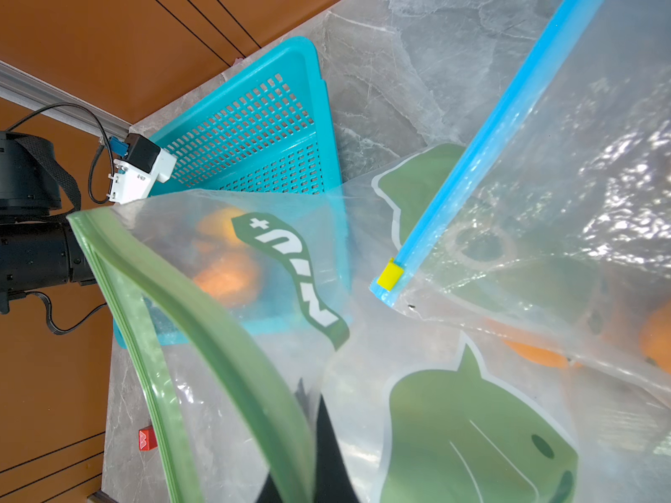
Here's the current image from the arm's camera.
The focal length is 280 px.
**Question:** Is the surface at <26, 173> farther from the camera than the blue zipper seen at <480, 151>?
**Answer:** yep

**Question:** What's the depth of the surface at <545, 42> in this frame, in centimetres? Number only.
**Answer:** 9.9

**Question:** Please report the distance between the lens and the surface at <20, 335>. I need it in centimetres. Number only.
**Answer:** 44.8

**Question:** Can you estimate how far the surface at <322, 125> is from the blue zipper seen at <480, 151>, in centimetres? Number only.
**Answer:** 16.6

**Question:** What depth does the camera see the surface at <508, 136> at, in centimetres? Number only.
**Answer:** 10.4

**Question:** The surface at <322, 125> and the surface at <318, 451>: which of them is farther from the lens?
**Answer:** surface at <322, 125>

